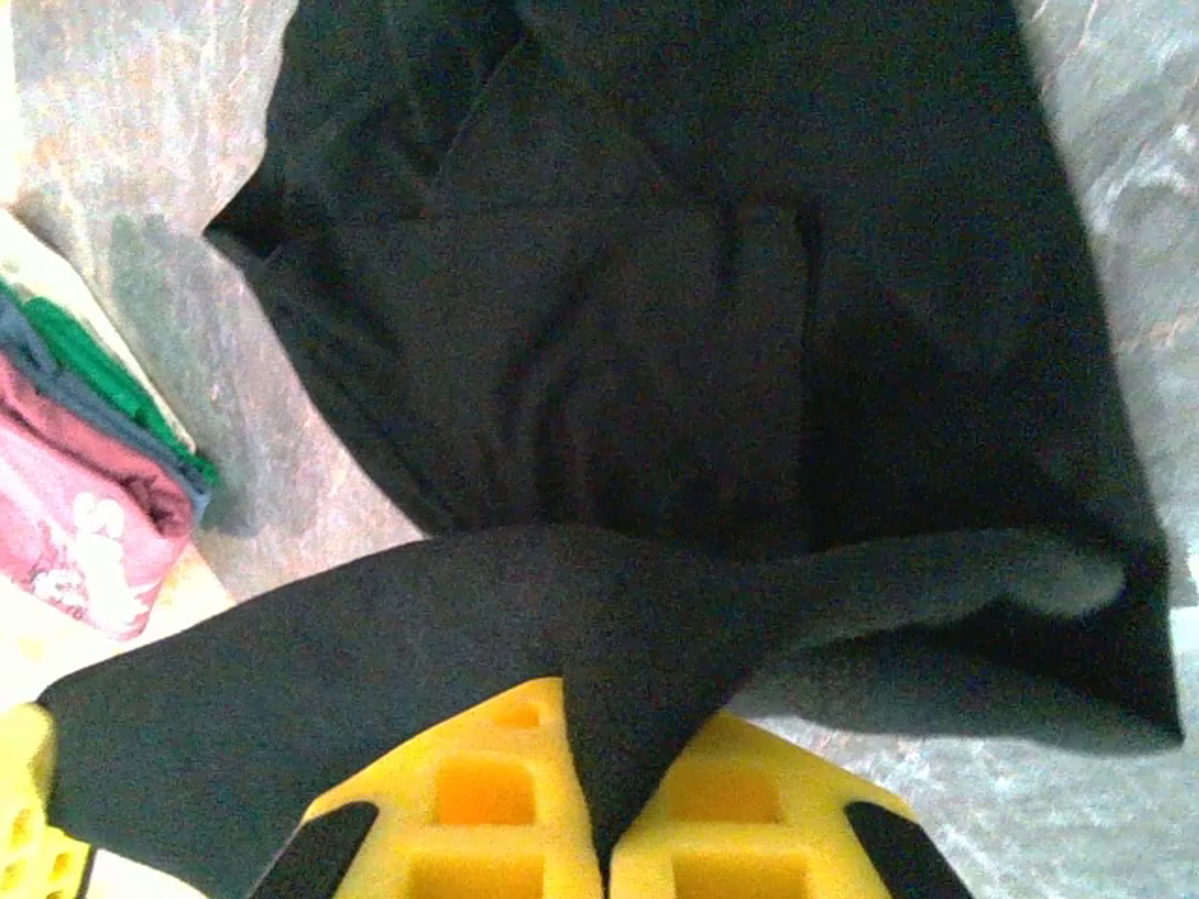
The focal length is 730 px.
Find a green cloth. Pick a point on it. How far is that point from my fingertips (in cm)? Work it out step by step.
Where the fingertips would meet: at (610, 718), depth ≈ 9.3 cm
Green cloth: at (68, 341), depth ≈ 50.9 cm
Ahead = object depth - fingertip depth = 50.9 - 9.3 = 41.6 cm
Right of the fingertips ≈ -37.8 cm
Down from the fingertips ≈ -10.6 cm
Straight-line distance = √(ahead² + right² + down²) = √(41.6² + (-37.8)² + (-10.6)²) = 57.2 cm
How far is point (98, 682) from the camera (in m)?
0.208
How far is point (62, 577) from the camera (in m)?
0.562
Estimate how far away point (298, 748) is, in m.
0.180
